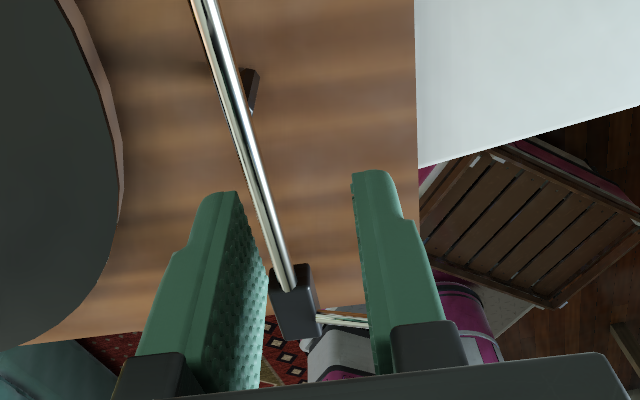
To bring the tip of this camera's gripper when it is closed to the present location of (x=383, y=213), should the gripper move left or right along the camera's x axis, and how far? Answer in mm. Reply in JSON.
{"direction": "right", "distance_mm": 19}

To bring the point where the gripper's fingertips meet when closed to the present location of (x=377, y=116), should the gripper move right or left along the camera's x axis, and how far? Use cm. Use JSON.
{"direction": "right", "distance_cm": 2.7}

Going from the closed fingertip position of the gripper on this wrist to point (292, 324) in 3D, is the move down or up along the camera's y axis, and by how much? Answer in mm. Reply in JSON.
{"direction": "down", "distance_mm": 45}

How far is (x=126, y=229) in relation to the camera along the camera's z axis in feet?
0.669

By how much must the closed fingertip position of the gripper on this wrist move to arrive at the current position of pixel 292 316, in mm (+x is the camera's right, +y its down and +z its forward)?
(-7, 40, 57)

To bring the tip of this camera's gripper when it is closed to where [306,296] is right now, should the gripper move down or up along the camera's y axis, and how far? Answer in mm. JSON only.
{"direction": "down", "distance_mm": 30}

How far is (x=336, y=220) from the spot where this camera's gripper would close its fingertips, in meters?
0.074

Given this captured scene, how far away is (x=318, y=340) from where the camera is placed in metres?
1.308

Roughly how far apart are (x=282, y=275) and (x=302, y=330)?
36mm

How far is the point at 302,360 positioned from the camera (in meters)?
1.832

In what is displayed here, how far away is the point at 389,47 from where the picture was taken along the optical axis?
0.510 feet

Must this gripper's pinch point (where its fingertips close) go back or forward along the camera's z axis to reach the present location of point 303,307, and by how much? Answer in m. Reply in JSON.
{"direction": "forward", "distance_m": 0.054}

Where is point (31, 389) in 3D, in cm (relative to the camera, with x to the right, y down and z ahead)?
(-92.8, 60.9, 142.4)

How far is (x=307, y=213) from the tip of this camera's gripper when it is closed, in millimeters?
70

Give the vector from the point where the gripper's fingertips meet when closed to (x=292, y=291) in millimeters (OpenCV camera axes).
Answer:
(-7, 28, 48)

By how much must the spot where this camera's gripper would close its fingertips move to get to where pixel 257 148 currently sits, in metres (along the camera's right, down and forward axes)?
(-0.016, -0.026, 0.009)

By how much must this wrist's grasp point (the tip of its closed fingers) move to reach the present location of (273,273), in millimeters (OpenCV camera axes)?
(-15, 22, 55)

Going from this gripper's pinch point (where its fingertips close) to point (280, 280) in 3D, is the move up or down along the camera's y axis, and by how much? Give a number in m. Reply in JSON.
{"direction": "down", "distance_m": 0.023}
